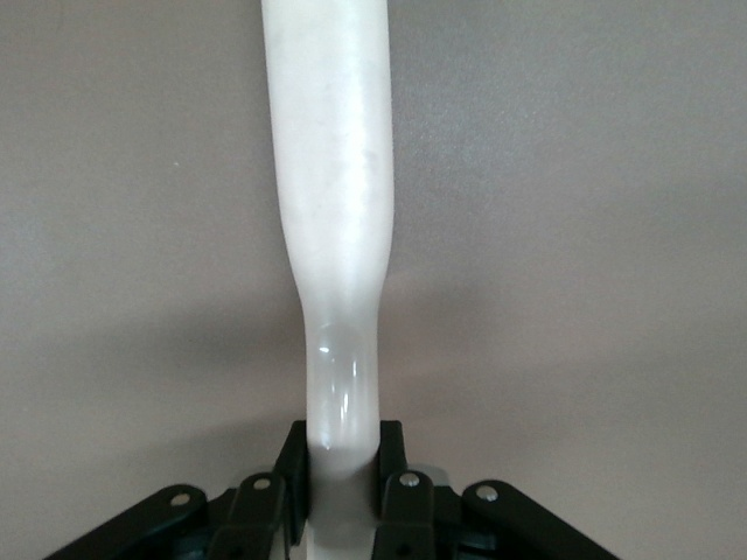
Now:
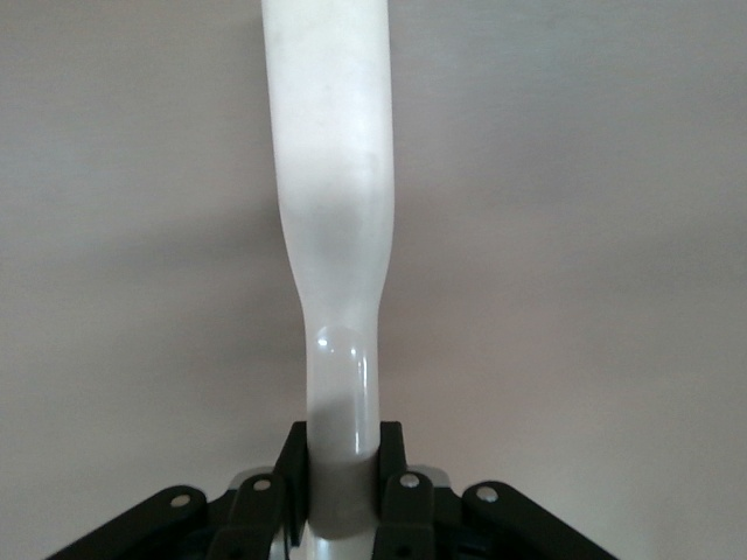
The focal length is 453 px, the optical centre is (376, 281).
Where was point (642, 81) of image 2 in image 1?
[570, 38]
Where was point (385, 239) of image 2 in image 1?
moved
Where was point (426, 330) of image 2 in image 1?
[279, 415]
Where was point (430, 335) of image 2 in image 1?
[285, 423]
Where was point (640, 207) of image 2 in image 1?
[589, 224]
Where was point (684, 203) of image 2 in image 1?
[653, 219]
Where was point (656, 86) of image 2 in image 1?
[591, 46]
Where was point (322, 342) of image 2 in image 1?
moved
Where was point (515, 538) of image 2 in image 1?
on the gripper
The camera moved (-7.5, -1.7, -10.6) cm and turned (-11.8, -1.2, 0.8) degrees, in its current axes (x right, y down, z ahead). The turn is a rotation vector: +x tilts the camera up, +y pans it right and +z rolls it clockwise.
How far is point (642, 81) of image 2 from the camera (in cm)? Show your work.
Same point in image 1: (570, 38)
Lens distortion: small
Without the rotation = (570, 38) rotated by (11.8, 1.2, -0.8) degrees = (607, -106)
Parallax in y = -106 − 81 = -187 px
Pixels from centre = -106 − 281 = -387 px
Depth = (focal length × move down − pixels from centre × move ahead) / parallax = (453 × (-1.7) − (-387) × (-10.6)) / (-187) = (-770.1 − 4102.2) / (-187) = -4872.3 / (-187) = 26.1 cm
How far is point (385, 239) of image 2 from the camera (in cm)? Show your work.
Same point in image 1: it moved, so can't triangulate
Depth ≈ 15.8 cm
